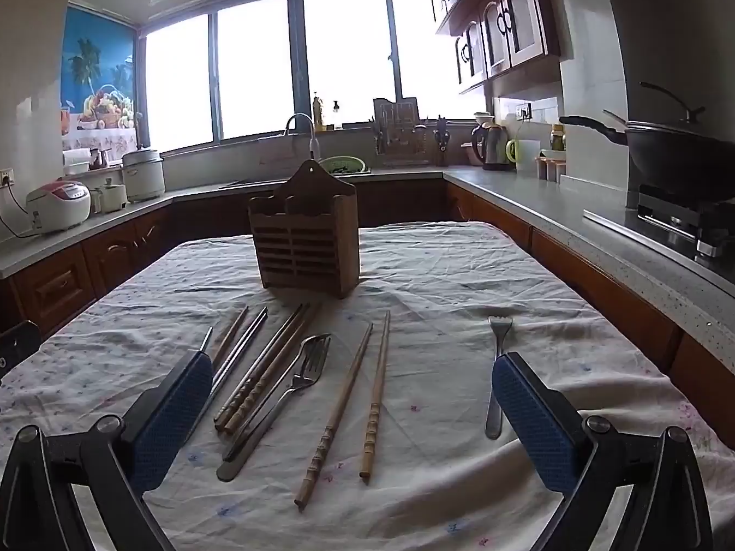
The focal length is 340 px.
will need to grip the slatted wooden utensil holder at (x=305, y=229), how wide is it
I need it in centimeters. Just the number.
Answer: 16
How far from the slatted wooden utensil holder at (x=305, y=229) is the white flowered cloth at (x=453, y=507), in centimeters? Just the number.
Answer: 37
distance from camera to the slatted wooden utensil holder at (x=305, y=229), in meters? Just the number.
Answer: 0.45
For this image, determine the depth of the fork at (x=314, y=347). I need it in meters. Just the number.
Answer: 0.34
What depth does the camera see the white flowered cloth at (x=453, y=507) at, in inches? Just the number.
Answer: 6
